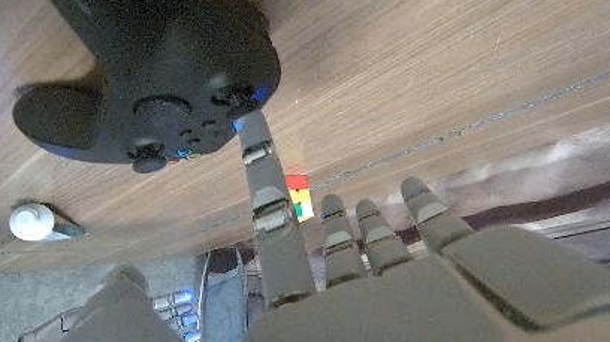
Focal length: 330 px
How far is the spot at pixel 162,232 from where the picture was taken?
approximately 0.645 m
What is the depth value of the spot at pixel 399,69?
approximately 0.255 m
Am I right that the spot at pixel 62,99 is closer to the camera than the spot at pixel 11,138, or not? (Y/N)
Y
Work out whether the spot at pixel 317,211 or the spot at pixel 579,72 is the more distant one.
the spot at pixel 317,211
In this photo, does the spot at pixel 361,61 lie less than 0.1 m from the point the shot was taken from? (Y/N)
N
